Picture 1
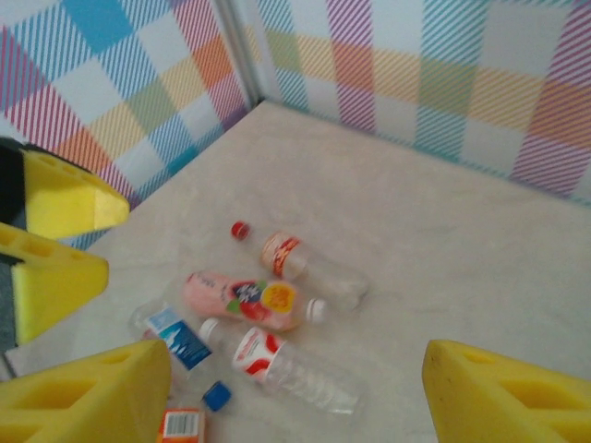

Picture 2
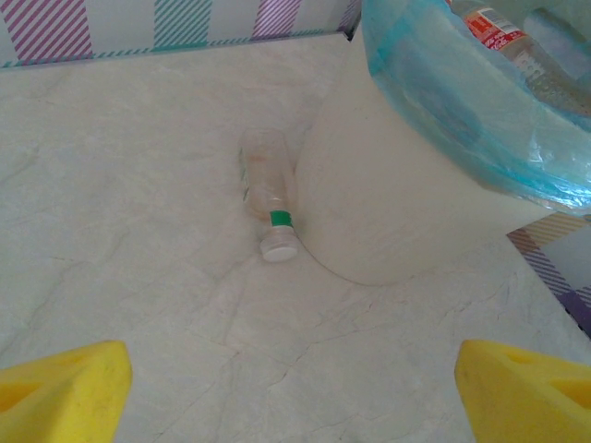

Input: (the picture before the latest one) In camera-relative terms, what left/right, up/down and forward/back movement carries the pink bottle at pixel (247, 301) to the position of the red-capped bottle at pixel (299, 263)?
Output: Right: 68 mm / up: 46 mm / forward: 31 mm
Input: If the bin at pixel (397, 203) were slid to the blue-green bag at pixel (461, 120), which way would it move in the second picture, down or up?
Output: Up
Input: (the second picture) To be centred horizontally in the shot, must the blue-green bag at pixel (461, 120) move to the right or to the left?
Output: Left
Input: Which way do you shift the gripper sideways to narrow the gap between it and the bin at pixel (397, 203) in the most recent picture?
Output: Right
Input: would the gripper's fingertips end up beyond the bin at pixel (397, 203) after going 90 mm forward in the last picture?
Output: No
